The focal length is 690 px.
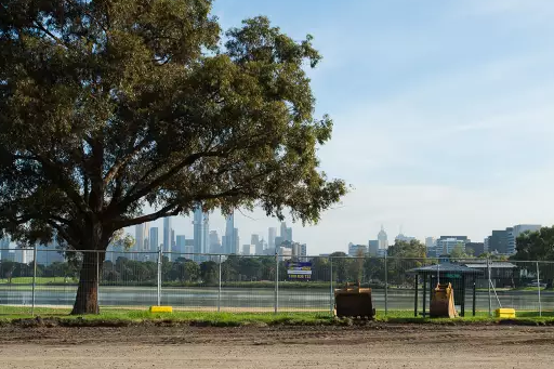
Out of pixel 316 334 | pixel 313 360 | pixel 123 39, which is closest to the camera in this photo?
pixel 313 360

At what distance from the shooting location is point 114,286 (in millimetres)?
25580

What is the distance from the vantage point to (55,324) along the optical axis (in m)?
21.7

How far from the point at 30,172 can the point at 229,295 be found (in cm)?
837

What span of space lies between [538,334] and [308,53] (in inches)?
564

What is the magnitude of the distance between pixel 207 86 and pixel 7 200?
27.8 feet

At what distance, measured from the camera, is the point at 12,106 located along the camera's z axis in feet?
72.6

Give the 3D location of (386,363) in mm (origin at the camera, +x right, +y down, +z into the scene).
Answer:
(2325, 3787, 14267)

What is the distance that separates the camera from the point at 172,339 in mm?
18616

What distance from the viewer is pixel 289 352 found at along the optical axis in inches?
634

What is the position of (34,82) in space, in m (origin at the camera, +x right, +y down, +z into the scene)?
(-7.57, -3.15, 22.91)

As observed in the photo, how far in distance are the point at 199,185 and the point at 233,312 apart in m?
4.95

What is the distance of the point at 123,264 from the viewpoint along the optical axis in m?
25.8

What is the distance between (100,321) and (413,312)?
11531mm

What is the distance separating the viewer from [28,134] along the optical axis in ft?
74.7

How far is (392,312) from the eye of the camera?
26359 mm

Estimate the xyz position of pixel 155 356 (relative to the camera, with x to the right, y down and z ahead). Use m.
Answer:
(-2.70, 3.86, 15.55)

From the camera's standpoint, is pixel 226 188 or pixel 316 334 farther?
pixel 226 188

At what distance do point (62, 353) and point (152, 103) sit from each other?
1081 cm

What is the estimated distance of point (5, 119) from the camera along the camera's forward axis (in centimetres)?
2231

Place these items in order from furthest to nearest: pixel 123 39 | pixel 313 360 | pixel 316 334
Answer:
pixel 123 39
pixel 316 334
pixel 313 360

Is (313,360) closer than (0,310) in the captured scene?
Yes

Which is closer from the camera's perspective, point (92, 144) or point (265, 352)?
point (265, 352)
